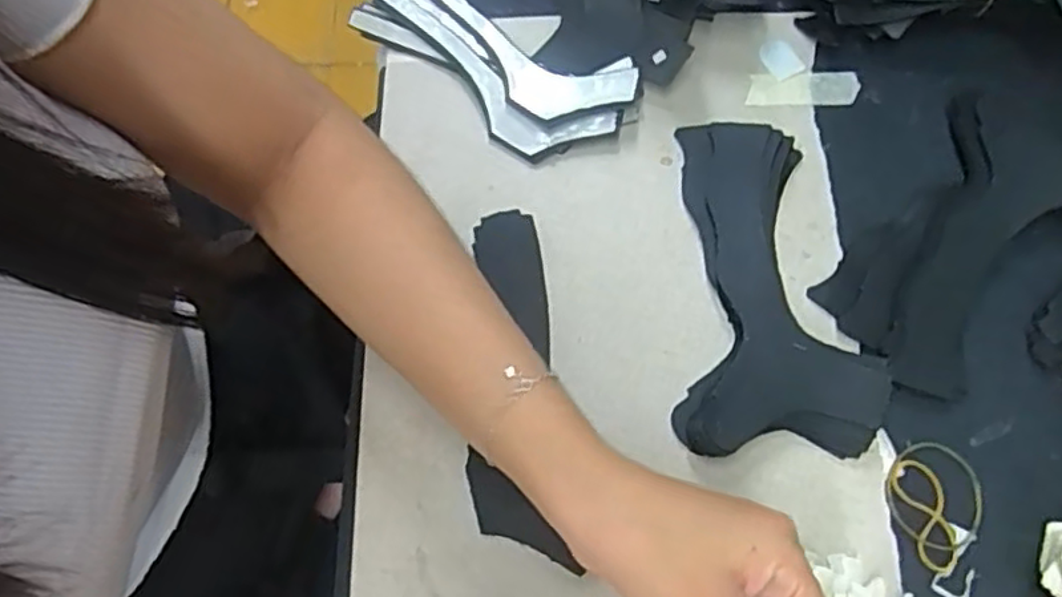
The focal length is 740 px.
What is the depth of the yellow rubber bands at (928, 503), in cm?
38.3
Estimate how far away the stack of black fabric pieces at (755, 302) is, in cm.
41.3
